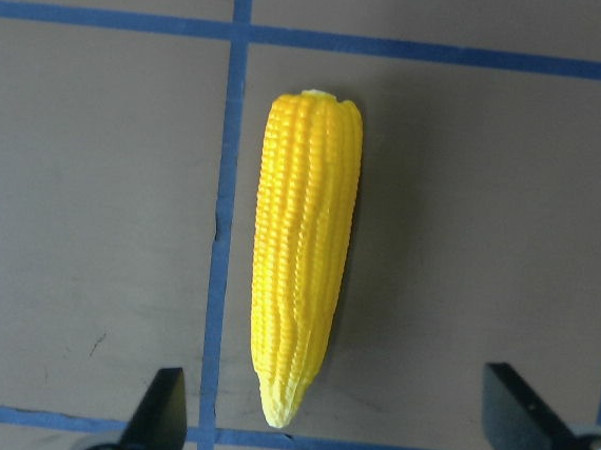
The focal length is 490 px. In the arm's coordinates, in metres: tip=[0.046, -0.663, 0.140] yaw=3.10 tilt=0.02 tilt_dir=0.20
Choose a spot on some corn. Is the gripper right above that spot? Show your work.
Corn: at (305, 253)
Going straight down, the gripper lands at: (319, 294)
Error right in the picture ≈ -0.007 m
Error up in the picture ≈ 0.023 m
Picture right, in the arm's axes = (cos(yaw), sin(yaw)) = (cos(3.10), sin(3.10)) = (-0.999, 0.042)
Picture up, in the arm's axes = (-sin(yaw), cos(yaw)) = (-0.042, -0.999)
Move = error right * picture right + error up * picture up = -0.007 * (-0.999, 0.042) + 0.023 * (-0.042, -0.999) = (0.006, -0.023) m
Target = tip + move = (0.046, -0.663) + (0.006, -0.023) = (0.052, -0.686) m
Length of the move = sqrt(0.006^2 + (-0.023)^2) = 0.024 m
Lined up (within 0.02 m)? 0.024 >= 0.02, so no
